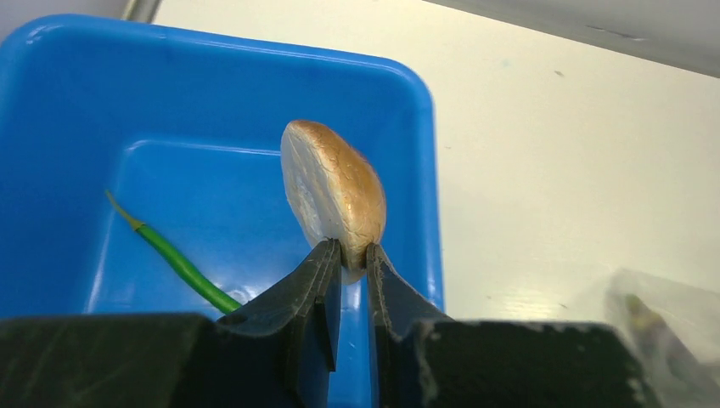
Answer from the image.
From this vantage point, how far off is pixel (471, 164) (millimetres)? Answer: 439 mm
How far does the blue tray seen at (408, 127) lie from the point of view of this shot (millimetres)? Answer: 303 mm
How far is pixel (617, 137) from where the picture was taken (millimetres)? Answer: 502 mm
